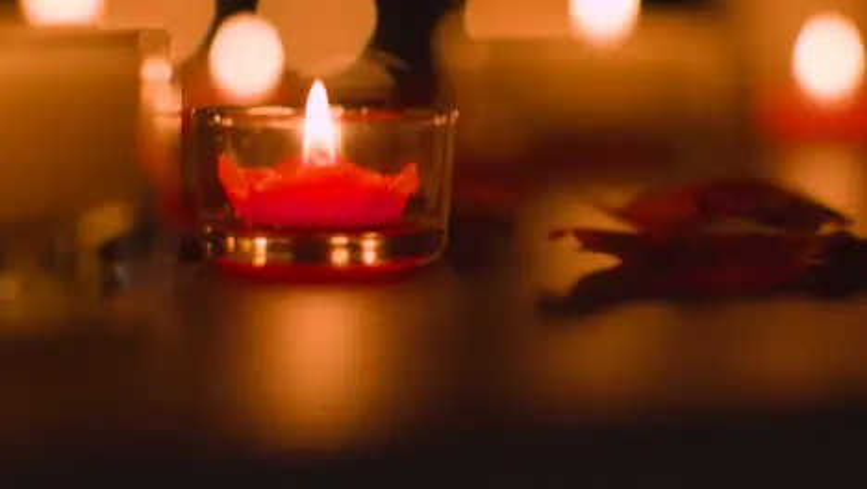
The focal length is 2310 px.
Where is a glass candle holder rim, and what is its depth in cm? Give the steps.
Position in the image: (336, 112)
Edge pixels: (193, 113), (456, 115)
Size in the image = sqrt((456 - 193)^2 + (115 - 113)^2) = 263 px
True size ≈ 5.6 cm
Distance from the camera = focal length * true size / size in the image = 2310 * 5.6 / 263 = 49.2 cm
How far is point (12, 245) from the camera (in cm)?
45.7
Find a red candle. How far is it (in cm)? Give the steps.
Position in the image: (317, 182)
Edge pixels: (221, 180), (417, 186)
Size in the image = sqrt((417 - 221)^2 + (186 - 180)^2) = 196 px
True size ≈ 3.9 cm
Distance from the camera = focal length * true size / size in the image = 2310 * 3.9 / 196 = 46.0 cm
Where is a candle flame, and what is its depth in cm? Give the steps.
Position in the image: (319, 128)
Edge pixels: (317, 80), (321, 165)
Size in the image = sqrt((321 - 317)^2 + (165 - 80)^2) = 85 px
True size ≈ 1.7 cm
Distance from the camera = focal length * true size / size in the image = 2310 * 1.7 / 85 = 46.2 cm
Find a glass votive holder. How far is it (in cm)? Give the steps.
Position in the image: (323, 188)
Edge pixels: (195, 186), (449, 189)
Size in the image = sqrt((449 - 195)^2 + (189 - 186)^2) = 254 px
True size ≈ 5.2 cm
Distance from the camera = focal length * true size / size in the image = 2310 * 5.2 / 254 = 47.3 cm
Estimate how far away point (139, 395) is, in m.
0.363
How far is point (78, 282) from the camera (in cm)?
45.6
